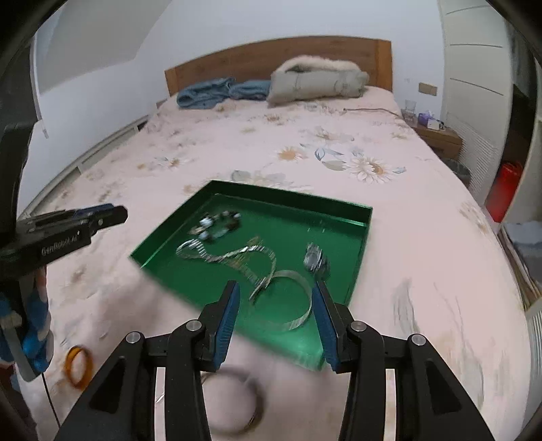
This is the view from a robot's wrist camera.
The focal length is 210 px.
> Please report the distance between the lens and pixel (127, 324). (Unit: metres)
It's about 0.210 m away.
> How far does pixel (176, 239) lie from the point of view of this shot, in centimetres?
Pixel (176, 239) sits about 32.3 cm away.
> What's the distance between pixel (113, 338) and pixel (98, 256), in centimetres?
About 20.5 cm apart.
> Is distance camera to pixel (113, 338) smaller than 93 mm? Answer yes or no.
no
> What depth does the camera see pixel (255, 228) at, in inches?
12.6 in from the camera.
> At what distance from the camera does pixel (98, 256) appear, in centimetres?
It's roughly 31.0 cm from the lens.
